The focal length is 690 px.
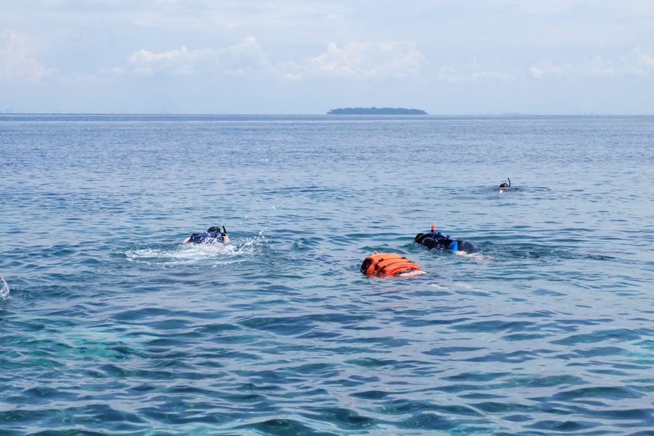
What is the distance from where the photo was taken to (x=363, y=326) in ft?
51.4

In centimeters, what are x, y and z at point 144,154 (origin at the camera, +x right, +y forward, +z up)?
(-2046, 7769, 713)

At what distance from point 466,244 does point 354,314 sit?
301 inches

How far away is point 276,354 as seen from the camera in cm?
1396

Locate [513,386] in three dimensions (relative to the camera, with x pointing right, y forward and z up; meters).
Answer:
(3.29, 12.24, -2.99)

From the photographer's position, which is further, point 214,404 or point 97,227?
point 97,227

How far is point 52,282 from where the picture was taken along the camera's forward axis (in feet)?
65.1

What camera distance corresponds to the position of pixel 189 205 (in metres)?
36.7

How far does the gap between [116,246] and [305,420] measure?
16102mm

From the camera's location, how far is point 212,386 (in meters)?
12.3

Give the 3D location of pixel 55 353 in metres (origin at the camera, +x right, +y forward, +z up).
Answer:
(-5.45, 13.86, -2.73)

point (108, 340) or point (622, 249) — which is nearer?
point (108, 340)

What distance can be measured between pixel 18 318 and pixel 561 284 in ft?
46.4

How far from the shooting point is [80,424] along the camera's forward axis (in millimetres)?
10859

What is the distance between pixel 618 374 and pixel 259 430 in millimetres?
6817

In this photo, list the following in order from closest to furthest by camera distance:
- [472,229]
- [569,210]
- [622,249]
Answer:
[622,249]
[472,229]
[569,210]

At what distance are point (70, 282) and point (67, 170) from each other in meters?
39.4

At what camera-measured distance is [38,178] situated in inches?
1994

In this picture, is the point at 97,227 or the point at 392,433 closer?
the point at 392,433

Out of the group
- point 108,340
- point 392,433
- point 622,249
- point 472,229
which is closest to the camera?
point 392,433

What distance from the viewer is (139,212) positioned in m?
33.7

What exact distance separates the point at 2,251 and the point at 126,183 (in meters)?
23.1

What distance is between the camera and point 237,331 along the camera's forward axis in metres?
15.4
